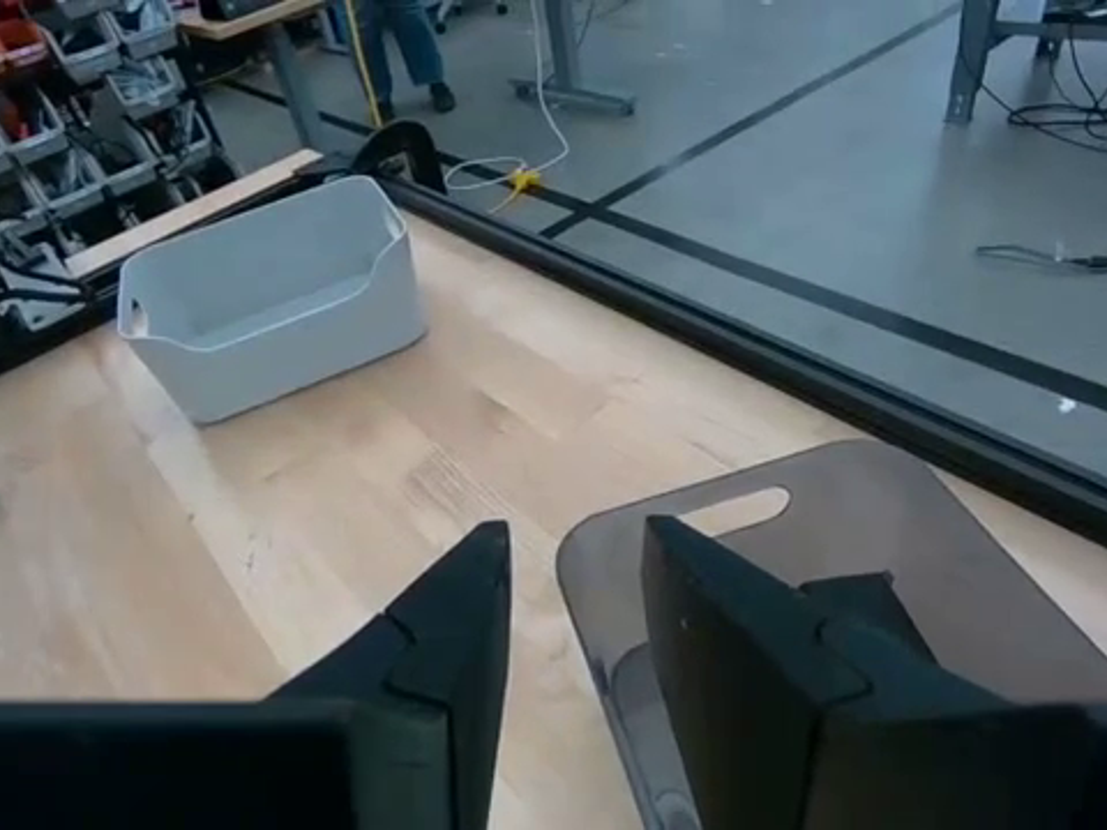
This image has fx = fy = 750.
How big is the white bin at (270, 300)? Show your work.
Actual span ≈ 18.1 cm
Edge pixels: (136, 351), (409, 251)
Span in the image = sqrt((409 - 136)^2 + (351 - 251)^2) = 291 px
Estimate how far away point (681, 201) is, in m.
2.340
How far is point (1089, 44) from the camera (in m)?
2.485
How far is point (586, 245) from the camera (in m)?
2.250
